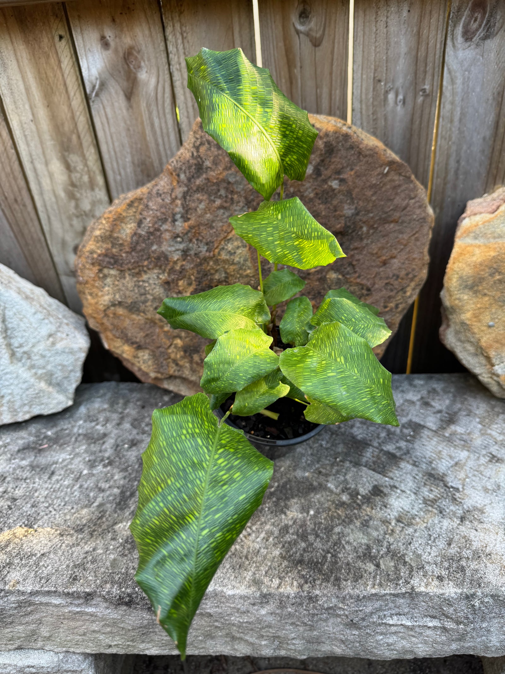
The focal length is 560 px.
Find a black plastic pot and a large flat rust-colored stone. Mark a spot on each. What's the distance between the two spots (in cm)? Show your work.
Black plastic pot: pixel (274, 441), depth ≈ 65.6 cm
Large flat rust-colored stone: pixel (213, 255), depth ≈ 71.0 cm
Gap across the image ≈ 23.8 cm
Depth gap = 71.0 - 65.6 = 5.4 cm
Total distance = √(gap across the image² + depth gap²) = √(23.8² + 5.4²) = 24.4 cm
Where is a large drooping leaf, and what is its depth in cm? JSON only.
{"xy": [191, 506], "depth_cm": 45.5}
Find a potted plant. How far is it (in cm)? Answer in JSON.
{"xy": [248, 350], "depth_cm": 52.7}
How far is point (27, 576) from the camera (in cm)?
58.0
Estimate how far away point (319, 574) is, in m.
0.566
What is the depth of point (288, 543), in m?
0.592
